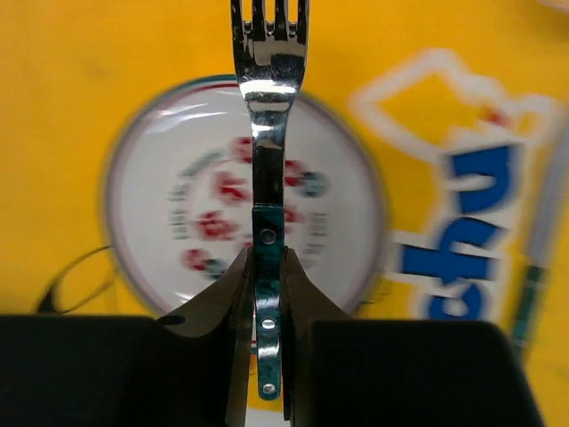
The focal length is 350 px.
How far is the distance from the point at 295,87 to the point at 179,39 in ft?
0.49

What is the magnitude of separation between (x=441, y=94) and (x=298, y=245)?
0.441 ft

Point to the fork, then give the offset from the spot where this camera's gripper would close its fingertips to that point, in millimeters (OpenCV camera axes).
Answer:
(268, 133), offset (1, -46, -29)

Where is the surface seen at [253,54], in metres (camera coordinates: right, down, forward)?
(-0.010, -0.052, 0.111)

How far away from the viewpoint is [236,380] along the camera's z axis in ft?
0.23

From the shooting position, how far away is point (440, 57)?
0.21m

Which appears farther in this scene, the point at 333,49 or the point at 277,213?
the point at 333,49

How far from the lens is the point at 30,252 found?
11.46 inches

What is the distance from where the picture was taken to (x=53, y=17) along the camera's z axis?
0.753 feet

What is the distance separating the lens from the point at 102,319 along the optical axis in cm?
3.4

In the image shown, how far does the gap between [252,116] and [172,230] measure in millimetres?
168

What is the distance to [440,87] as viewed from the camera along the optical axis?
0.21 metres

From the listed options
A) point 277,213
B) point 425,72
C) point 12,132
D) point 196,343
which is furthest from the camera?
point 12,132

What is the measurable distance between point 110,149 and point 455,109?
236mm

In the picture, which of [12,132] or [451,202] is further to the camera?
[12,132]

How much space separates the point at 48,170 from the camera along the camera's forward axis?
26.5 cm

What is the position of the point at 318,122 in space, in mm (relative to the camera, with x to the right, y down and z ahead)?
(21, -60, 216)

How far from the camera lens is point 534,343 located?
0.25 meters
